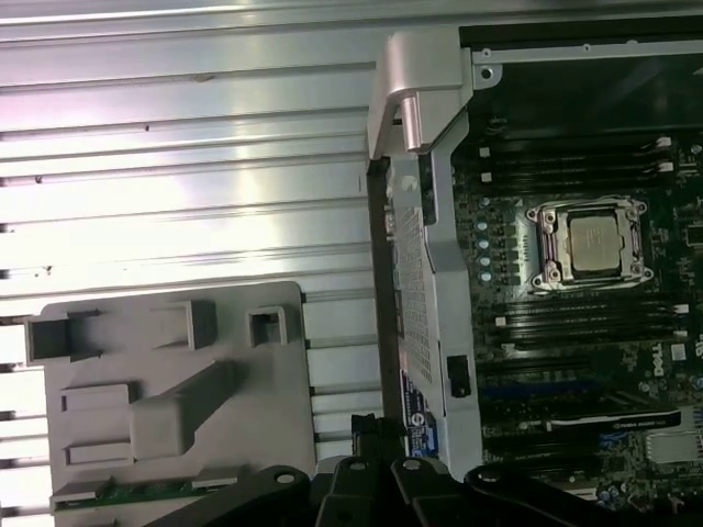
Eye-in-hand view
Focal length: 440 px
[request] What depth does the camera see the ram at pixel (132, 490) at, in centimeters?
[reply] Its depth is about 34.5 cm.
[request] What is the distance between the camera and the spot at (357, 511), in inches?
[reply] Somewhere near 3.5 in.
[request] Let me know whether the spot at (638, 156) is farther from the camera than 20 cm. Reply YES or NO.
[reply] YES
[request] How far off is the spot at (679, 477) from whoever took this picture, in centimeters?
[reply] It's 35.4 cm away.
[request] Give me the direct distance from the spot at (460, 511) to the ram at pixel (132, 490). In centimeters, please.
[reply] They're about 34.6 cm apart.
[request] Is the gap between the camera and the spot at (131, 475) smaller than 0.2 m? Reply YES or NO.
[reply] NO
